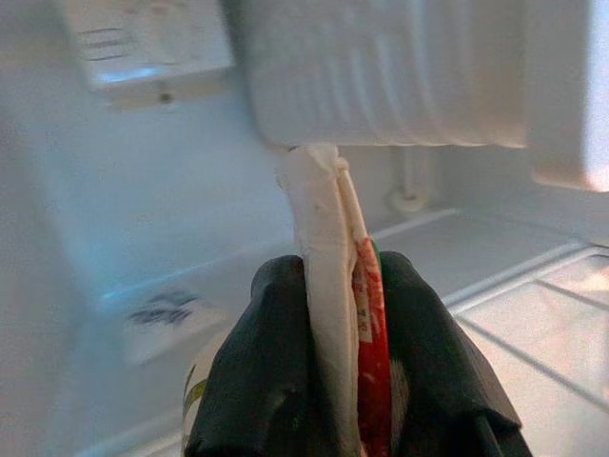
**Question:** Is the separation between the spot at x=559, y=270 and the camera under 600 millimetres?
Options: No | Yes
**Answer:** Yes

**Question:** how far apart the packet located at x=327, y=287 and the spot at x=566, y=51
Options: 232 millimetres | 114 millimetres | 56 millimetres
**Answer:** 56 millimetres

**Question:** What's the depth of the packet located at x=327, y=287 in this frame?
Options: 133 millimetres | 64 millimetres
**Answer:** 64 millimetres

**Question:** Work out how far the spot at x=559, y=270 is from the spot at x=460, y=277.
Options: 60 millimetres | 113 millimetres
**Answer:** 60 millimetres

**Question:** How much distance separates the camera from the spot at x=566, y=51?
Options: 64 millimetres | 41 millimetres
**Answer:** 64 millimetres

**Question:** I'd like the distance from the camera to the spot at x=452, y=177.
Options: 509 millimetres | 362 millimetres
**Answer:** 362 millimetres

**Question:** The spot at x=316, y=222 is less than 100 millimetres from camera, true?
Options: No | Yes
**Answer:** Yes

**Question:** How far away from the viewer does the spot at x=460, y=277 sit?
Options: 484 millimetres | 263 millimetres | 890 millimetres
**Answer:** 263 millimetres

